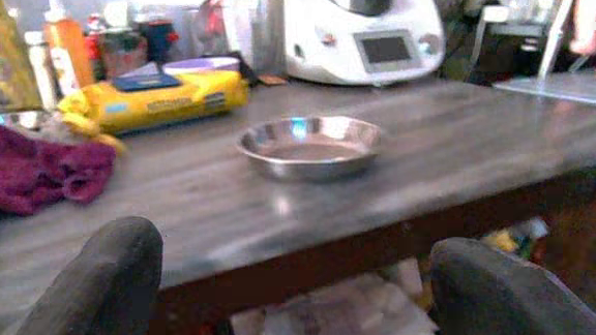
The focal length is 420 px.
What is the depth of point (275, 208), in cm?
35.2
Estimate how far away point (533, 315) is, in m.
0.066
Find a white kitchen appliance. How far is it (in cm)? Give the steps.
Location: (360, 28)
Endpoints: (285, 28), (442, 28)
Apparent size = 442 - 285 = 157 px
True size ≈ 29.4 cm
Distance from the camera = focal length · true size / apparent size = 420 · 29.4 / 157 = 78.6 cm
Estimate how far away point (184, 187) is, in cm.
40.3
